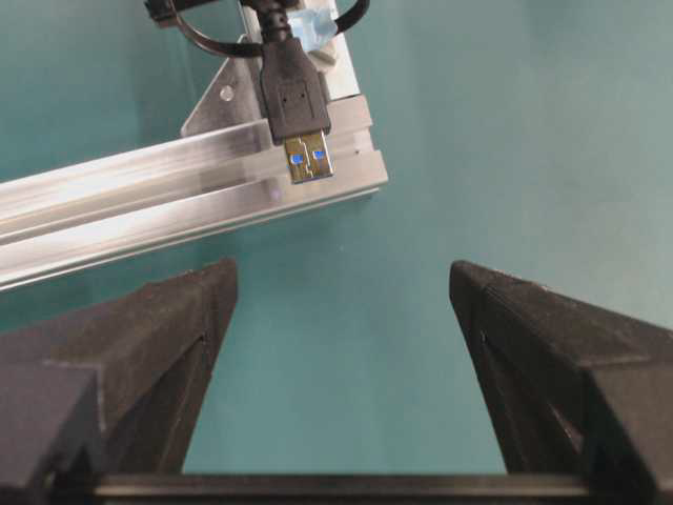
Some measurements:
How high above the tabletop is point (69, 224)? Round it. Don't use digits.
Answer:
Two centimetres
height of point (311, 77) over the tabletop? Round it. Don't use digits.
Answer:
Six centimetres
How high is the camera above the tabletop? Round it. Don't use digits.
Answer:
Twenty-four centimetres
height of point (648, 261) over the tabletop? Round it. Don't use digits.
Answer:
Zero centimetres
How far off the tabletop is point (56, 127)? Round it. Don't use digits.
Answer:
Zero centimetres
